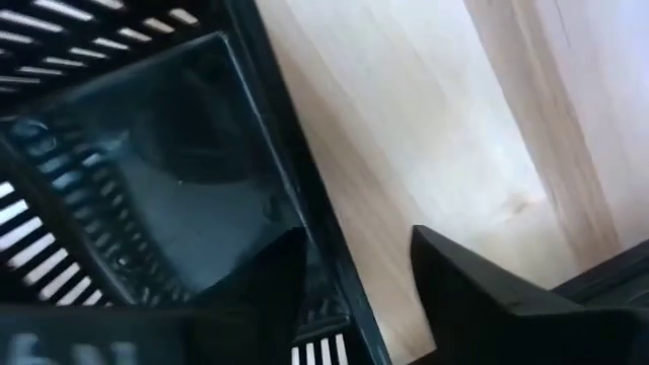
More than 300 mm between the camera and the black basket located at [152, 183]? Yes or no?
no
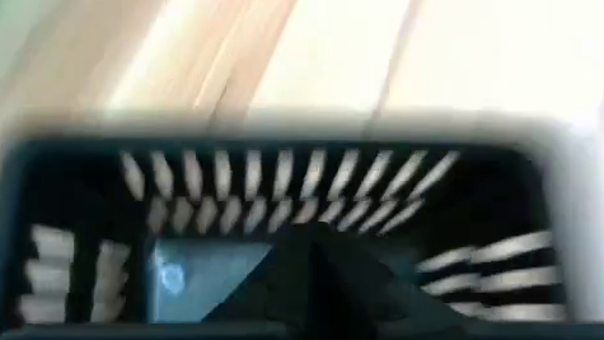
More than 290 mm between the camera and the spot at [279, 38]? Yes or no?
no
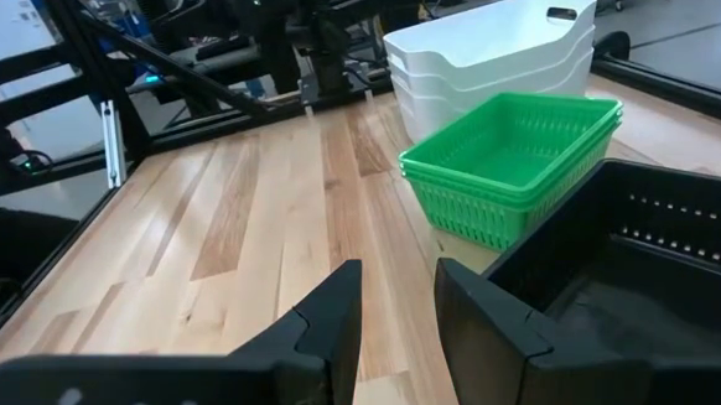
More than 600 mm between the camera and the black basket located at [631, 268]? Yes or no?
no
